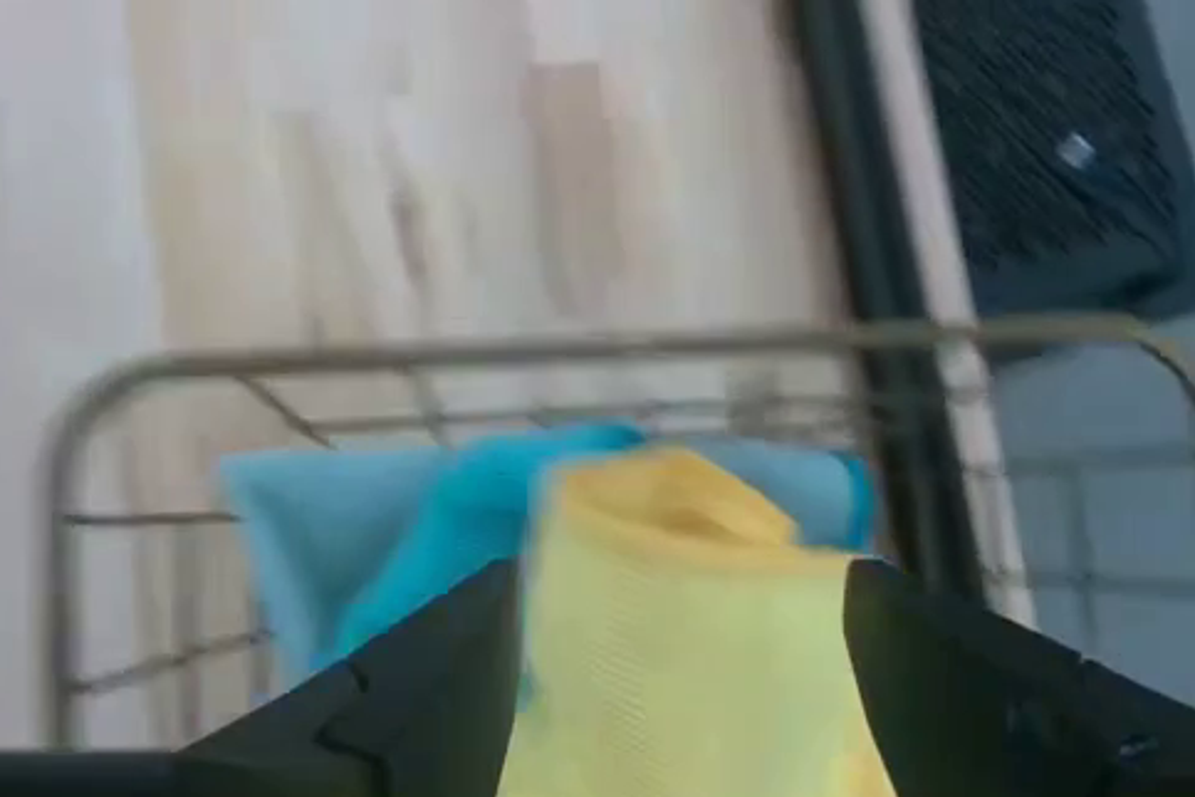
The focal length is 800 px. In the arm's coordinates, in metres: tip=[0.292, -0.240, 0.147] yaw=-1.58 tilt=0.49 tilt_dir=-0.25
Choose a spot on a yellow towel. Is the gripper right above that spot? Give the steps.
Yellow towel: at (671, 669)
Spot straight below the gripper: (648, 577)
Offset right in the image ≈ 0.004 m
Offset up in the image ≈ -0.016 m
Image right, in the arm's axes = (cos(yaw), sin(yaw)) = (cos(-1.58), sin(-1.58)) = (-0.009, -1.000)
Image up, in the arm's axes = (-sin(yaw), cos(yaw)) = (1.000, -0.009)
Move = offset right × image right + offset up × image up = 0.004 × (-0.009, -1.000) + (-0.016) × (1.000, -0.009) = (-0.016, -0.004) m
New position = tip + move = (0.292, -0.240) + (-0.016, -0.004) = (0.276, -0.244) m
Length of the move = √((-0.016)² + (-0.004)²) = 0.016 m
Lined up (within 0.02 m)? 0.016 < 0.02, so yes
